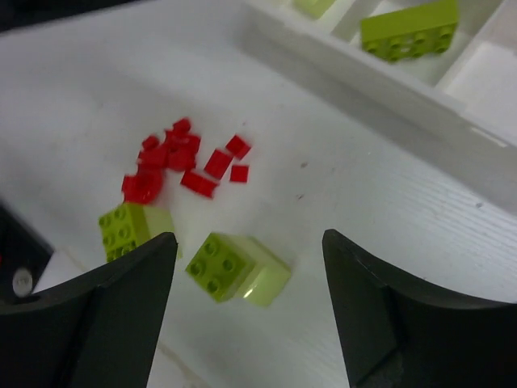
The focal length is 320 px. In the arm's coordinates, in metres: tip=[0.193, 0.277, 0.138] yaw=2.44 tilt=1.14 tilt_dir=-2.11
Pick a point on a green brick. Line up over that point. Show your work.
Green brick: pixel (132, 224)
Spot straight below the gripper: (303, 252)
Error right in the picture ≈ -0.121 m
Error up in the picture ≈ 0.022 m
Picture right, in the arm's axes = (cos(yaw), sin(yaw)) = (cos(2.44), sin(2.44)) = (-0.764, 0.645)
Picture up, in the arm's axes = (-sin(yaw), cos(yaw)) = (-0.645, -0.764)
Move = error right × picture right + error up × picture up = -0.121 × (-0.764, 0.645) + 0.022 × (-0.645, -0.764) = (0.078, -0.095) m
Goal = tip + move = (0.193, 0.277) + (0.078, -0.095) = (0.271, 0.182) m
Length of the move = √(0.078² + (-0.095)²) = 0.123 m
Lined up already (within 0.02 m)? 0.123 ≥ 0.02, so no
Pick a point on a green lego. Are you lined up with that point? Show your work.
Green lego: pixel (415, 31)
Spot straight below the gripper: (303, 252)
Error right in the picture ≈ 0.096 m
Error up in the picture ≈ 0.144 m
Picture right, in the arm's axes = (cos(yaw), sin(yaw)) = (cos(2.44), sin(2.44)) = (-0.764, 0.645)
Picture up, in the arm's axes = (-sin(yaw), cos(yaw)) = (-0.645, -0.764)
Move = error right × picture right + error up × picture up = 0.096 × (-0.764, 0.645) + 0.144 × (-0.645, -0.764) = (-0.166, -0.048) m
Goal = tip + move = (0.193, 0.277) + (-0.166, -0.048) = (0.027, 0.229) m
Length of the move = √((-0.166)² + (-0.048)²) = 0.173 m
Lined up (within 0.02 m)? 0.173 ≥ 0.02, so no
